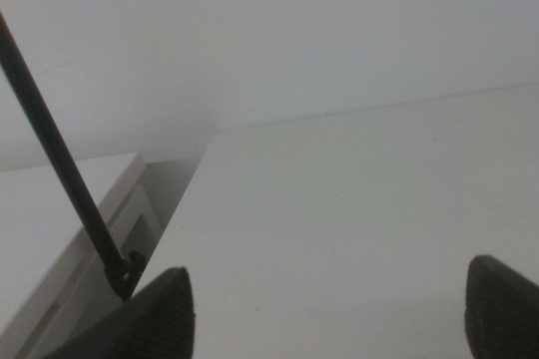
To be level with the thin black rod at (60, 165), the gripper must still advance 11.1in.
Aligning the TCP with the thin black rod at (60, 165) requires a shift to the left.
